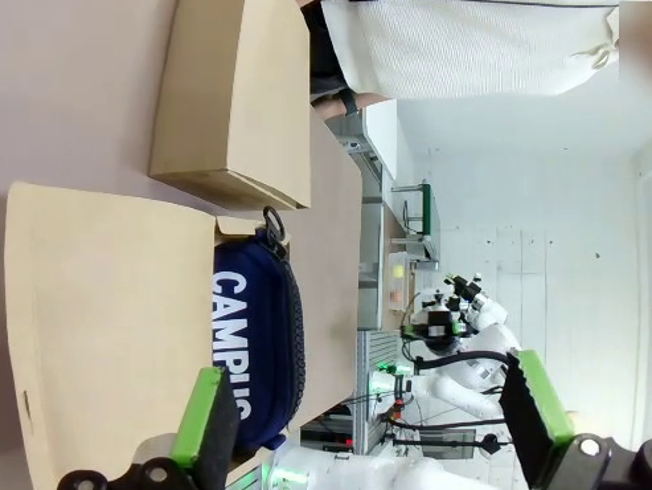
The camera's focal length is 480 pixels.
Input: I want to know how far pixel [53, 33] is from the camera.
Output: The camera sees pixel [53, 33] at a depth of 0.306 m.
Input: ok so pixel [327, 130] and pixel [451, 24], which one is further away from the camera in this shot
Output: In terms of distance to the camera, between pixel [327, 130] and pixel [451, 24] the larger belongs to pixel [327, 130].
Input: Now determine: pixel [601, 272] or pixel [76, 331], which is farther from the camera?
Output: Of pixel [601, 272] and pixel [76, 331], the one with the larger depth is pixel [601, 272].
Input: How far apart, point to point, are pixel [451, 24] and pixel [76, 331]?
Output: The distance separating pixel [451, 24] and pixel [76, 331] is roughly 0.719 m.
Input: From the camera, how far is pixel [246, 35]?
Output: The camera depth at pixel [246, 35] is 0.424 m.
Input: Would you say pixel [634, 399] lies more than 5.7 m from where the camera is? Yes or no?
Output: no
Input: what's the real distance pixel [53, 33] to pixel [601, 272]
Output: Pixel [601, 272] lies at a distance from pixel [53, 33] of about 3.659 m.
